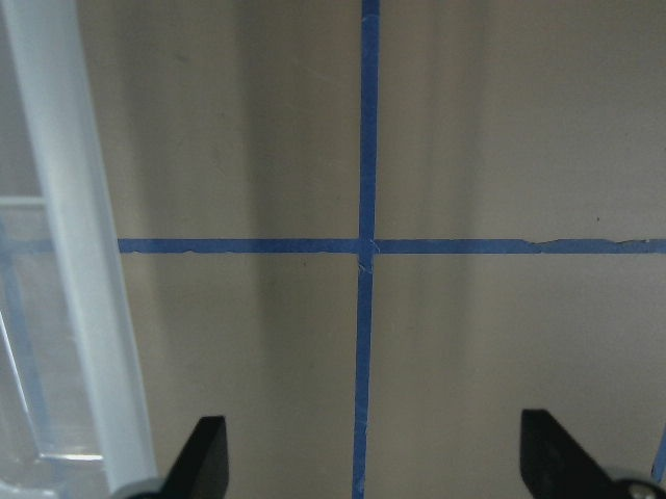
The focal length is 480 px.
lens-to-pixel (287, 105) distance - 11.4 inches
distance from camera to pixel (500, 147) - 11.8 inches
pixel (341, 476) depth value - 15.3 inches
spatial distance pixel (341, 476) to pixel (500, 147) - 11.0 inches
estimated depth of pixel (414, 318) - 13.4 inches
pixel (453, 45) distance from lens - 11.0 inches
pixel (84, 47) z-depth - 10.9 inches
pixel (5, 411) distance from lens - 14.3 inches
